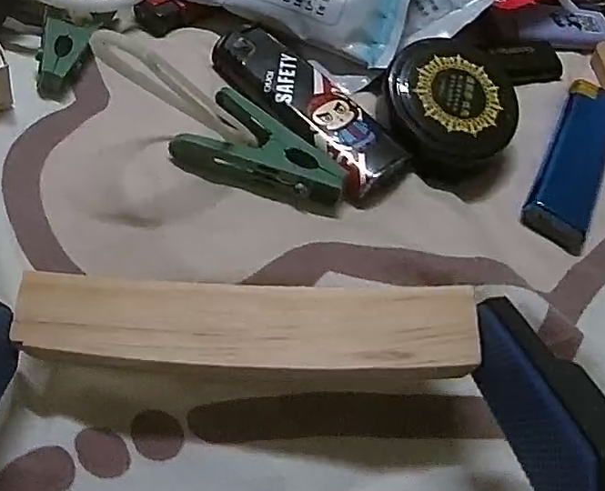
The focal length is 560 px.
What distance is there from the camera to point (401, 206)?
0.550 ft

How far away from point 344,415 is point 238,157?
0.078 m

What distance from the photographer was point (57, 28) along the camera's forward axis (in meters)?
0.174

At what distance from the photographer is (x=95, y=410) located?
11.7cm

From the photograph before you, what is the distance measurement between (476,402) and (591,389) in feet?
0.160

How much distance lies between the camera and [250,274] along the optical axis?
0.480 ft

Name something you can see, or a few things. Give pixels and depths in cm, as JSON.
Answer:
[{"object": "blue lighter", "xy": [570, 161], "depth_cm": 18.0}, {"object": "black round tin", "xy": [452, 106], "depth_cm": 17.3}, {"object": "long pale wooden block", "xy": [243, 329], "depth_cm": 11.0}]

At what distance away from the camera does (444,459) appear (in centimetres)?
12.2

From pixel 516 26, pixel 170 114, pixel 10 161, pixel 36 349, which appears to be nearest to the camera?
pixel 36 349

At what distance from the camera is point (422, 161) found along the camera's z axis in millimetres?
180

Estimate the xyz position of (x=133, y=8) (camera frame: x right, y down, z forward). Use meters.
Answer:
(-0.068, -0.095, 0.205)

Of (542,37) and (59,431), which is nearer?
(59,431)

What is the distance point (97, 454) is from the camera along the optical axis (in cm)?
11.2

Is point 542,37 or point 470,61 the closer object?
point 470,61

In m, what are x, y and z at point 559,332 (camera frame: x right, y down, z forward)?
(0.073, 0.027, 0.146)

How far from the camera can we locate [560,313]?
15.1 centimetres

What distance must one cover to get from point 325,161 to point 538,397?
0.319 ft

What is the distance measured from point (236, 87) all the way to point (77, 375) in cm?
11.2
